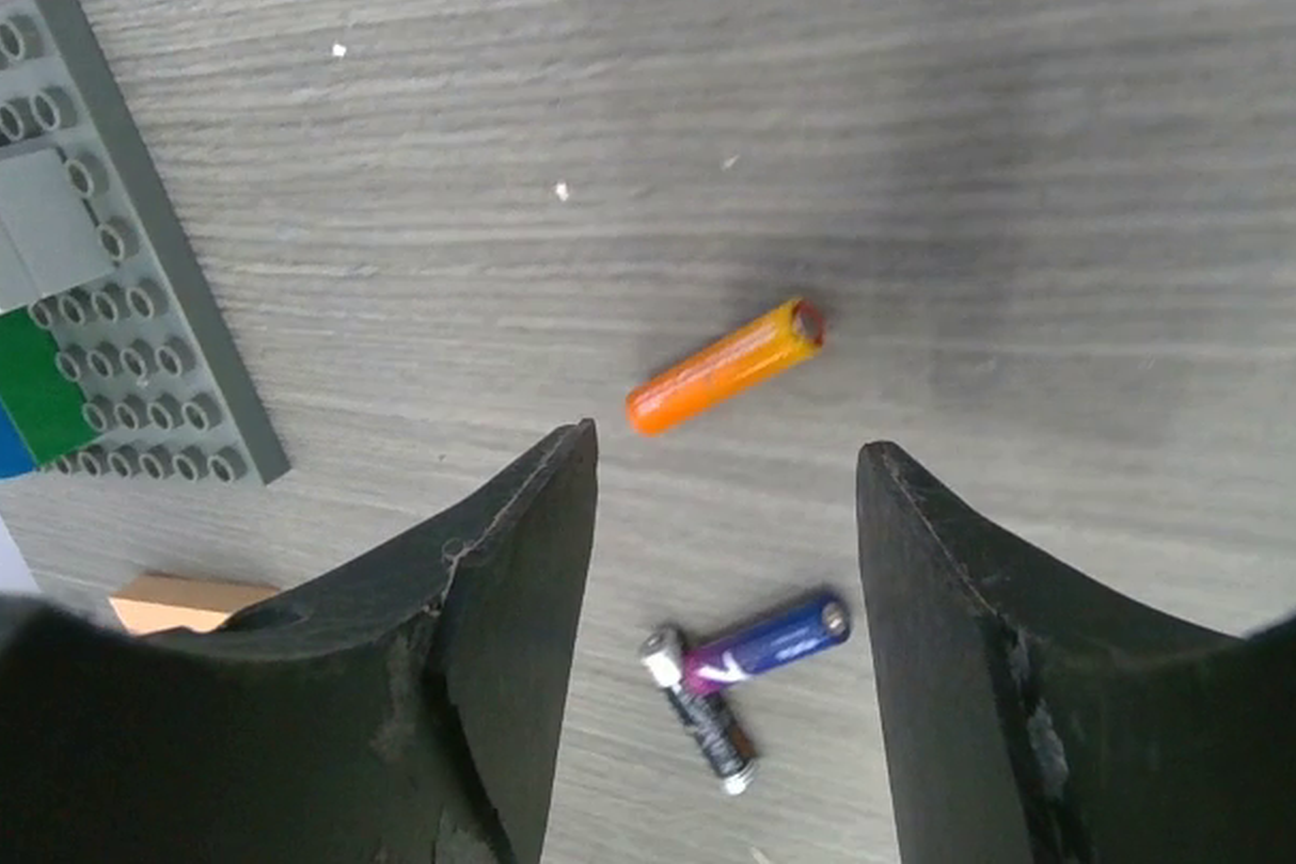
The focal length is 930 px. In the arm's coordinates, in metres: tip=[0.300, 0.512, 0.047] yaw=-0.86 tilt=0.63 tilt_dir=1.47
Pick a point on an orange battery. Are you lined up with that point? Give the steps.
Orange battery: at (778, 342)
Where the gripper would land if lowered straight down: (795, 385)
Offset right in the picture ≈ 0.000 m
Offset up in the picture ≈ 0.013 m
Picture right, in the arm's axes = (cos(yaw), sin(yaw)) = (cos(-0.86), sin(-0.86)) = (0.652, -0.758)
Picture up, in the arm's axes = (-sin(yaw), cos(yaw)) = (0.758, 0.652)
Move = offset right · picture right + offset up · picture up = 0.000 · (0.652, -0.758) + 0.013 · (0.758, 0.652) = (0.010, 0.008) m
New position = tip + move = (0.300, 0.512) + (0.010, 0.008) = (0.310, 0.520) m
Distance to move = √(0.010² + 0.008²) = 0.013 m
Lined up (within 0.02 m)? 0.013 < 0.02, so yes
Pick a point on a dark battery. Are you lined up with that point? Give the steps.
Dark battery: at (701, 709)
Where the gripper would land if lowered straight down: (795, 385)
Offset right in the picture ≈ -0.018 m
Offset up in the picture ≈ -0.087 m
Picture right, in the arm's axes = (cos(yaw), sin(yaw)) = (cos(-0.86), sin(-0.86)) = (0.652, -0.758)
Picture up, in the arm's axes = (-sin(yaw), cos(yaw)) = (0.758, 0.652)
Move = offset right · picture right + offset up · picture up = -0.018 · (0.652, -0.758) + (-0.087) · (0.758, 0.652) = (-0.078, -0.043) m
New position = tip + move = (0.300, 0.512) + (-0.078, -0.043) = (0.222, 0.469) m
Distance to move = √((-0.078)² + (-0.043)²) = 0.089 m
Lined up (within 0.02 m)? 0.089 ≥ 0.02, so no
